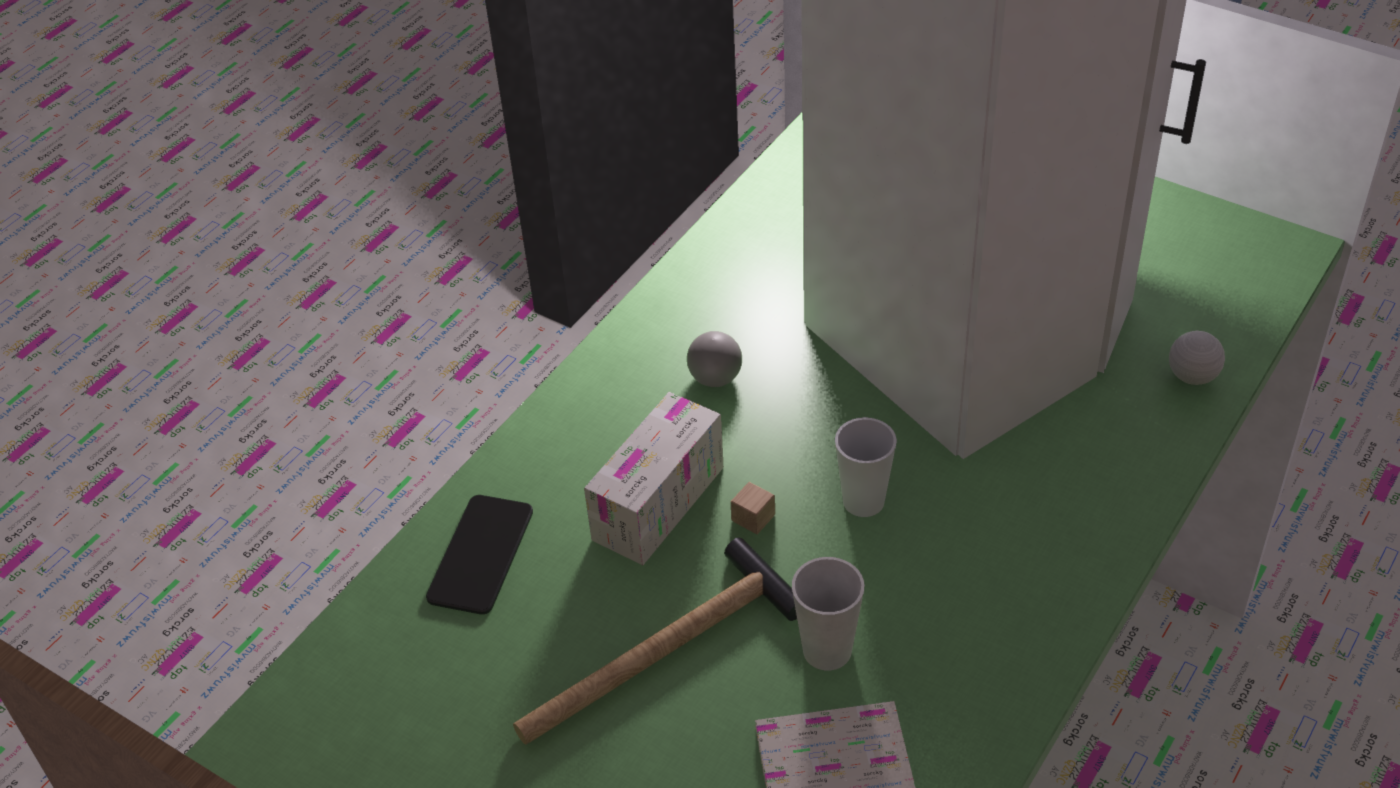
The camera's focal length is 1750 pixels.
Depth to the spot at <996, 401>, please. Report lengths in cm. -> About 197 centimeters
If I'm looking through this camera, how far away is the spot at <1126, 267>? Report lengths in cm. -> About 200 centimeters
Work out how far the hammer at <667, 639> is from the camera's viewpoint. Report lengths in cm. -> About 182 centimeters
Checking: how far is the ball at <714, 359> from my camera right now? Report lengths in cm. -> About 205 centimeters
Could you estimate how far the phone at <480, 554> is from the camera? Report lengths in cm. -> About 192 centimeters
